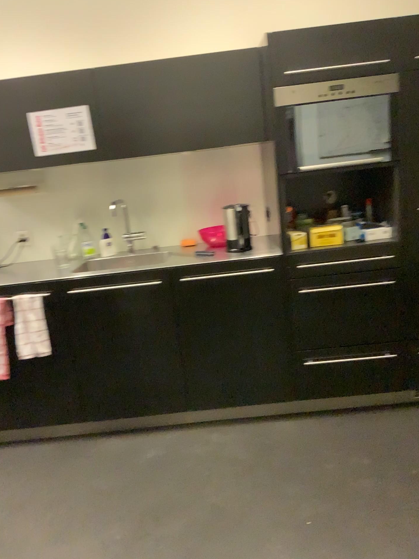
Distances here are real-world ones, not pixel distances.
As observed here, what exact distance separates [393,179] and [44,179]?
192 centimetres

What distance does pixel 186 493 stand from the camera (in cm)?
202

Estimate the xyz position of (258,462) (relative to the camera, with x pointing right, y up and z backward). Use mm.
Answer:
(228, -840, -2180)

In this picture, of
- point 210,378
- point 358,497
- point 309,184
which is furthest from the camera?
point 309,184

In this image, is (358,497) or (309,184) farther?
(309,184)

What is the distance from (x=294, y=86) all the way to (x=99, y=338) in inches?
59.8

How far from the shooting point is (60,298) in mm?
2329

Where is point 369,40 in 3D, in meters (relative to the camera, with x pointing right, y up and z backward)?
(0.70, 1.04, -2.04)

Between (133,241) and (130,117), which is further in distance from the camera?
(133,241)

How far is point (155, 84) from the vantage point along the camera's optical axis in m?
2.33

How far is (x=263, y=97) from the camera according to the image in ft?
6.97

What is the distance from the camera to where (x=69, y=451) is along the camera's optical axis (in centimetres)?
243

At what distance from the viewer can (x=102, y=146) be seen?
2.42 meters

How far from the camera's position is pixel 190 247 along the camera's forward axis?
9.27ft

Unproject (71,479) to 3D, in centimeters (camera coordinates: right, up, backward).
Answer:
(-64, -93, -220)

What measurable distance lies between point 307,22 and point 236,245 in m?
1.29

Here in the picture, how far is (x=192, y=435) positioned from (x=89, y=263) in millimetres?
1058

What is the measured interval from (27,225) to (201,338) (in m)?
1.33

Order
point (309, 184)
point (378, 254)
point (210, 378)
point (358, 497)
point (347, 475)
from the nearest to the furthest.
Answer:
point (358, 497), point (347, 475), point (378, 254), point (210, 378), point (309, 184)

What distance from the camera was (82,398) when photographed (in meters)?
2.47

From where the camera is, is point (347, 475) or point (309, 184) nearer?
point (347, 475)

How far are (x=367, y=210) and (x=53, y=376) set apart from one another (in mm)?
1843

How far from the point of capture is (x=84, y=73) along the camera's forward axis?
7.68 ft
